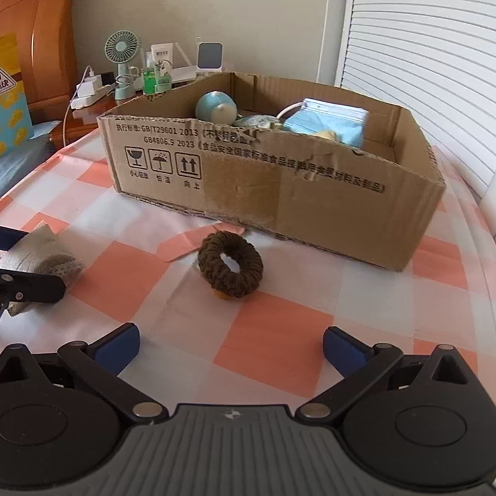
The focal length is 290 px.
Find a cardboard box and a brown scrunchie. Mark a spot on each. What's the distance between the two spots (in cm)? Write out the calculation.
Cardboard box: pixel (367, 203), depth ~ 15.4 cm
Brown scrunchie: pixel (226, 281), depth ~ 15.5 cm
Gap in the image plane ~ 9.5 cm
Depth gap = 15.5 - 15.4 = 0.1 cm
Distance = sqrt(gap in the image plane**2 + depth gap**2) = sqrt(9.5**2 + 0.1**2) = 9.5 cm
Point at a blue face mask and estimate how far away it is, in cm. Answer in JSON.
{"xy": [317, 116], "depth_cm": 26.6}
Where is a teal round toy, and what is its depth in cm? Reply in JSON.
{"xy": [215, 107], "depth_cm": 27.7}
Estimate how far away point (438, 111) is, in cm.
36.6
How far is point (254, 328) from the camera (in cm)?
15.9
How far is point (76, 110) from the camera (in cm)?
63.8
